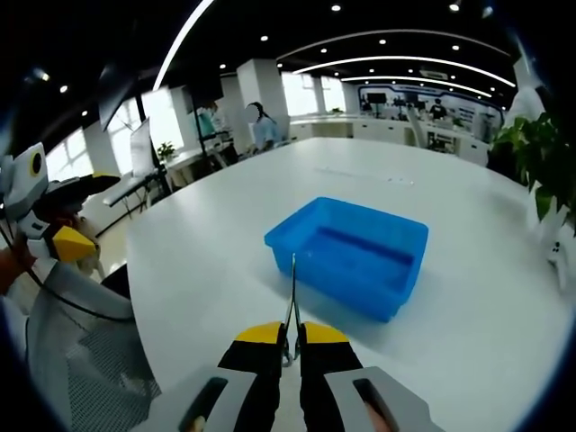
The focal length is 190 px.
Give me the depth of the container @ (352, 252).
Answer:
9.7 in
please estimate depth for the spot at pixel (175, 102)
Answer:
117.7 in
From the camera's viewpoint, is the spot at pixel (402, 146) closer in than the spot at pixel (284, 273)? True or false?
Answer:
false
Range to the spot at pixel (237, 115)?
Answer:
155.1 in
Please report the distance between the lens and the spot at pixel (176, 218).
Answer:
17.5 in
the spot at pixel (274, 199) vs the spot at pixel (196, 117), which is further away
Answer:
the spot at pixel (196, 117)
